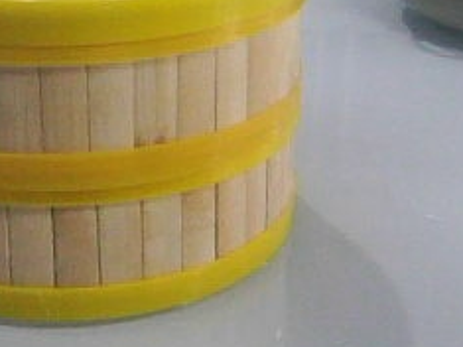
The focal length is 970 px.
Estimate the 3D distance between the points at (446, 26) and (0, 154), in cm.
45.0
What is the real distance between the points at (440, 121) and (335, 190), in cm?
12.2
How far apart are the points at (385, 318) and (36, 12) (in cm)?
19.4
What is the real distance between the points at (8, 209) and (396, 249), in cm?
19.1
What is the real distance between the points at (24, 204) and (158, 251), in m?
0.06
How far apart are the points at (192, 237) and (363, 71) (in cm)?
32.4
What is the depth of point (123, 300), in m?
0.40
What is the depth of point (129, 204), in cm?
38.6
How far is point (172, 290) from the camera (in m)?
0.40
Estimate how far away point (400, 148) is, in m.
0.56
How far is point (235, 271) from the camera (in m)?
0.42
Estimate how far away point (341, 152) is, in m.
0.56
